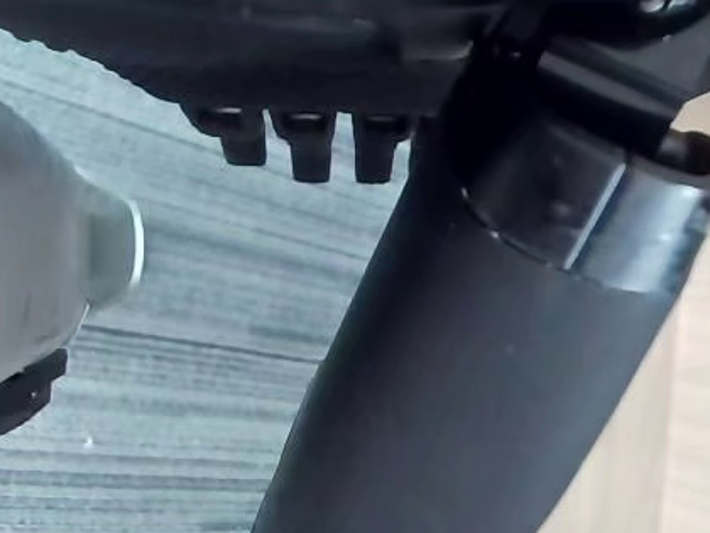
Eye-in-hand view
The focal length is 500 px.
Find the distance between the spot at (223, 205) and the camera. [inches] roughly 20.3 inches
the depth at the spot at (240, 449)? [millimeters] roughly 515 millimeters
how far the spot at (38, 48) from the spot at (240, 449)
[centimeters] roughly 40.8 centimeters
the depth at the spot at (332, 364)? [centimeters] roughly 6.2 centimeters
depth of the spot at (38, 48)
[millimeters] roughly 452 millimeters
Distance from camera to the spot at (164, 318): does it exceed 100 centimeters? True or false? false
